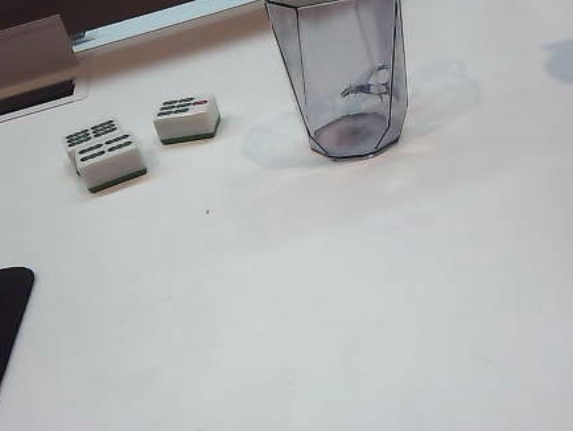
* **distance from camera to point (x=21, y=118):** 22.6 in
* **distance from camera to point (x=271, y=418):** 9.4 in
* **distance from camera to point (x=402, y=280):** 11.4 in
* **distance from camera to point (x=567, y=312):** 10.0 in
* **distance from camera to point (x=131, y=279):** 13.1 in
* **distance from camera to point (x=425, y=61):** 19.2 in
